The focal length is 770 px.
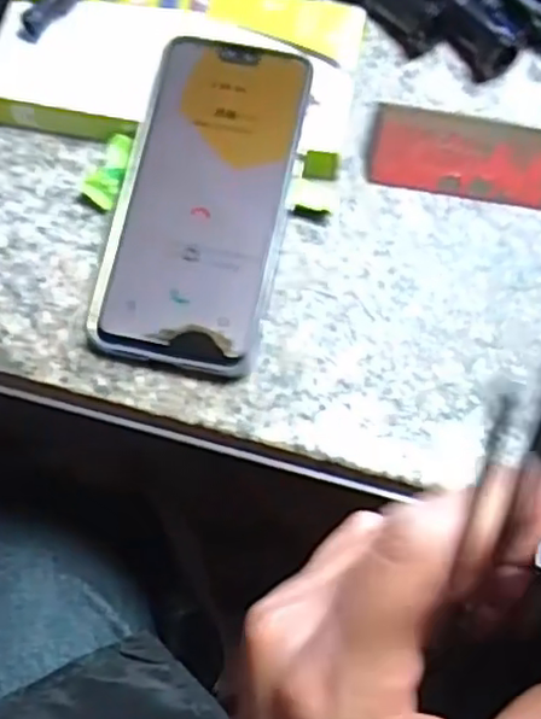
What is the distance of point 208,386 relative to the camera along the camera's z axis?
34.4 centimetres

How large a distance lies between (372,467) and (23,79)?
252 millimetres

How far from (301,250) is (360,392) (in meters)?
0.078

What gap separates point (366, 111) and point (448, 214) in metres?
0.072

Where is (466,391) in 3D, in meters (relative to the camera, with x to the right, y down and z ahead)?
(0.087, 0.015, 0.345)

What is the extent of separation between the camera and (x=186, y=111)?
372 mm

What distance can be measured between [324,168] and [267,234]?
0.060m

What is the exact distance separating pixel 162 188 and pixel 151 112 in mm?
39

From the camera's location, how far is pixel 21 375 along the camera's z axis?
0.345m

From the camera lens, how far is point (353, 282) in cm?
36.9

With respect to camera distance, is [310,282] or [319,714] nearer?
[319,714]

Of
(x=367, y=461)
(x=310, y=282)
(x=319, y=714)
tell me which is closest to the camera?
(x=319, y=714)

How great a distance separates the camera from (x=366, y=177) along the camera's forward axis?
0.394 meters

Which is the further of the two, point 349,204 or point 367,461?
point 349,204

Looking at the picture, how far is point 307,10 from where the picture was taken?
16.31 inches

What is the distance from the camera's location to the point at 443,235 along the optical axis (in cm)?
38.2

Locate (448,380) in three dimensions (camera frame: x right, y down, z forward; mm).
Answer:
(80, 10, 348)

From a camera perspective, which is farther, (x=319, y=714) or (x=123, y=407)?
(x=123, y=407)

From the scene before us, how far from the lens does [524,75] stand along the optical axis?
0.432 metres

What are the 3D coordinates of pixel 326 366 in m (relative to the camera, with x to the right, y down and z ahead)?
(0.025, 0.003, 0.350)

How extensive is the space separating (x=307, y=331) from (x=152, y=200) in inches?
3.65

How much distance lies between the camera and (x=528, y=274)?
37.5cm

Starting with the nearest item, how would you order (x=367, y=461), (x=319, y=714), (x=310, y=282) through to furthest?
(x=319, y=714) → (x=367, y=461) → (x=310, y=282)
